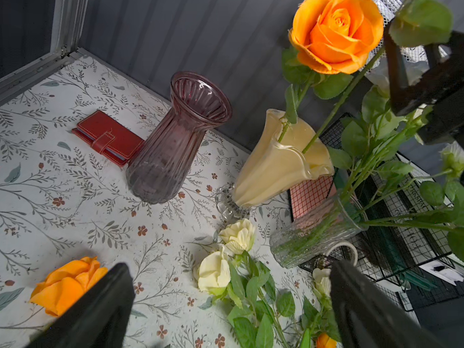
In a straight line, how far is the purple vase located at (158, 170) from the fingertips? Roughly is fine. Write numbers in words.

Twenty-nine centimetres

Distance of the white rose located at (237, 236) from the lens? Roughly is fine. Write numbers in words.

Forty-two centimetres

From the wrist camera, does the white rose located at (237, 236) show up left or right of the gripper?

Right

